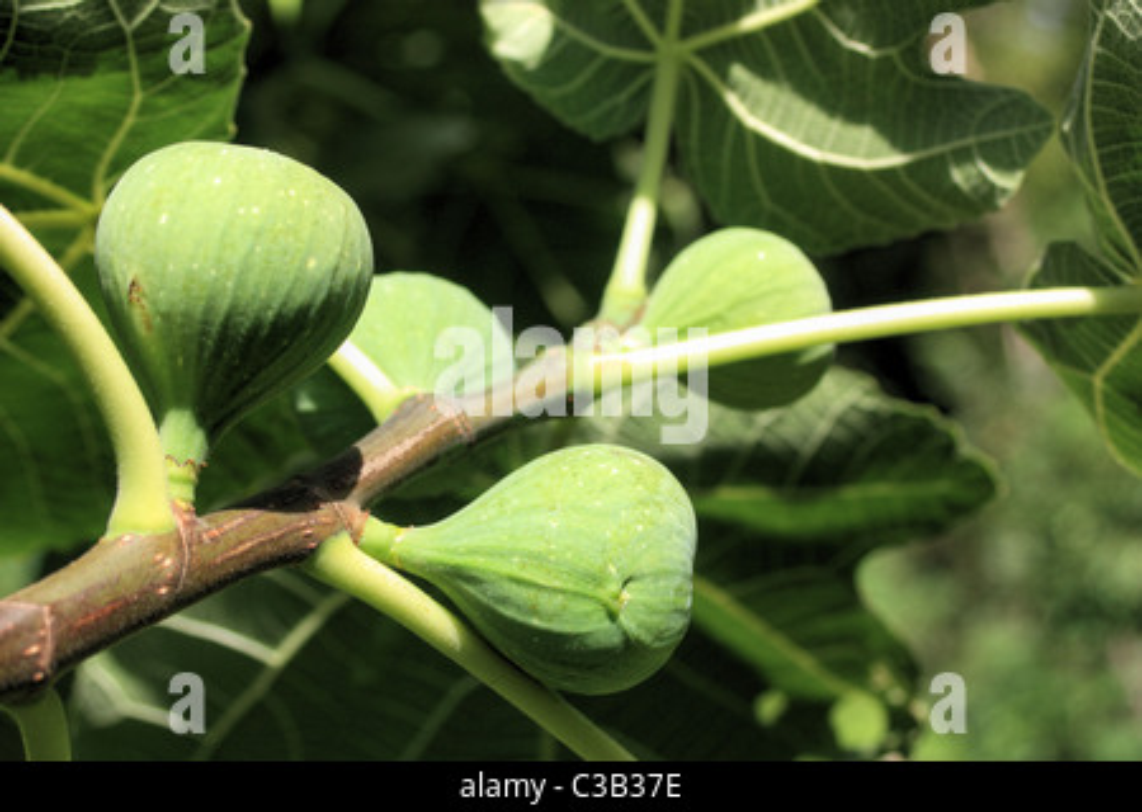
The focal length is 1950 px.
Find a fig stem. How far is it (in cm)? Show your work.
Location: (455, 640)
Endpoints: (323, 544), (630, 759)
Apparent span = sqrt((630 - 323)^2 + (759 - 544)^2) = 375 px
True span ≈ 5.6 cm
Distance = focal length * true span / apparent span = 1950 * 5.6 / 375 = 29.1 cm
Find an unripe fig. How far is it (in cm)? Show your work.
Location: (227, 285)
Endpoints: (176, 496), (262, 150)
Apparent span = sqrt((262 - 176)^2 + (496 - 150)^2) = 357 px
True span ≈ 5.2 cm
Distance = focal length * true span / apparent span = 1950 * 5.2 / 357 = 28.4 cm
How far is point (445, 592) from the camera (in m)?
0.296
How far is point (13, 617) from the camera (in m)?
0.253
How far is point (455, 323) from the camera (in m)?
0.347
